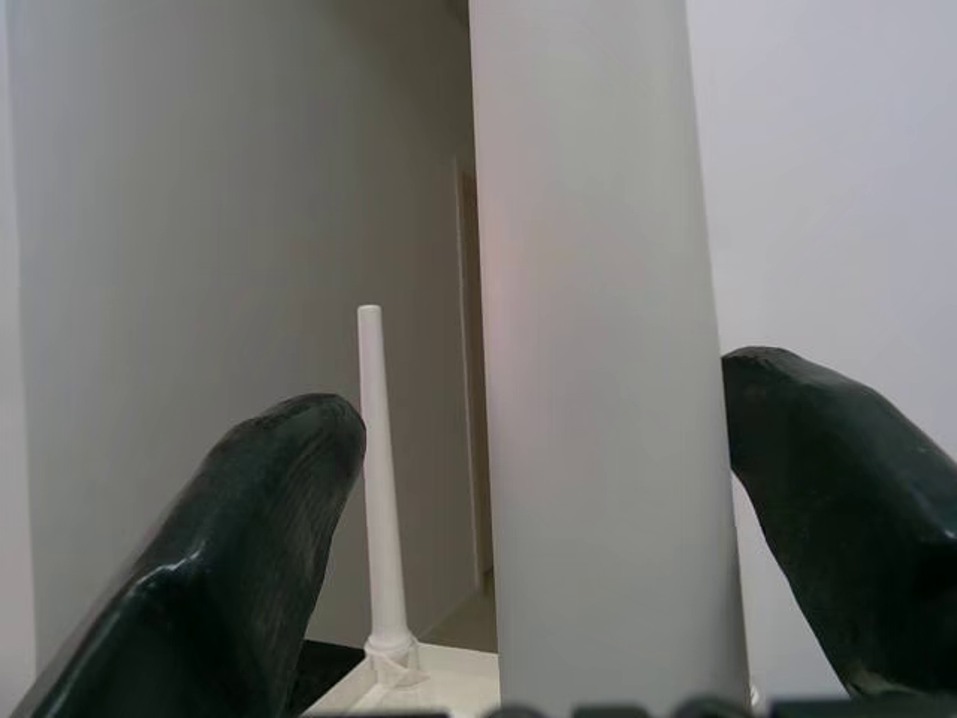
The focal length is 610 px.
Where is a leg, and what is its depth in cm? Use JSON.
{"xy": [600, 376], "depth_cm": 8.1}
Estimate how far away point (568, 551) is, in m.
0.081
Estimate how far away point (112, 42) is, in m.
0.788
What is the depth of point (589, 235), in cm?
8.3
